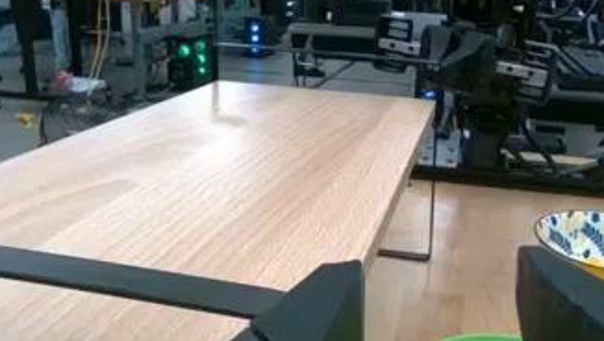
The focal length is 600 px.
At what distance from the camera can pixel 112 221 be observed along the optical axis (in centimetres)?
24.3

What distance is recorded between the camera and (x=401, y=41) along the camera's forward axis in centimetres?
60.5

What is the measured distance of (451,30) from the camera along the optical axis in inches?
22.35

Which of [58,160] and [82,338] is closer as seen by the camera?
[82,338]

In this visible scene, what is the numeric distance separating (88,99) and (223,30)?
141.6 cm

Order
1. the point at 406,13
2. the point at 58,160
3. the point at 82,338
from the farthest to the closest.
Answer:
the point at 406,13
the point at 58,160
the point at 82,338

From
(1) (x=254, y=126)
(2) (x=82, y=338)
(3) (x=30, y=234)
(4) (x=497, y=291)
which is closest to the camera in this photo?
(2) (x=82, y=338)

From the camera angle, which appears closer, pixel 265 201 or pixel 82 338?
pixel 82 338

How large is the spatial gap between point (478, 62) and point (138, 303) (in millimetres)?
438

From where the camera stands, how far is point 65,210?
254 mm

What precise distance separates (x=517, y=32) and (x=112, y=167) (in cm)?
43.3

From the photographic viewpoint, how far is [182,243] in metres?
0.225

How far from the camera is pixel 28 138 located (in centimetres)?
366.8

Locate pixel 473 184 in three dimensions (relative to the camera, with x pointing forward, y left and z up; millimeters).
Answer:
(731, -215, -17)

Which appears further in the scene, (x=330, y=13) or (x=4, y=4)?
(x=4, y=4)

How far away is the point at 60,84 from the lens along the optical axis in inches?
168.08

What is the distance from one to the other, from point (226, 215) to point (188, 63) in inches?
190.07

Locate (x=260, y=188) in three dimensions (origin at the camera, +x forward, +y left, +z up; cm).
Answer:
(28.1, 1.8, -0.8)

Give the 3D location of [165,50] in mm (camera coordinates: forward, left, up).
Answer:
(4932, 1063, 952)

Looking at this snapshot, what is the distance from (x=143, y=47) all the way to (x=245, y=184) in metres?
4.571

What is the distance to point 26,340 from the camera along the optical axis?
0.178 metres

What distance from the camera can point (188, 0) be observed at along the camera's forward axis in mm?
5105

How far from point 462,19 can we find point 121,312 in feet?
1.621
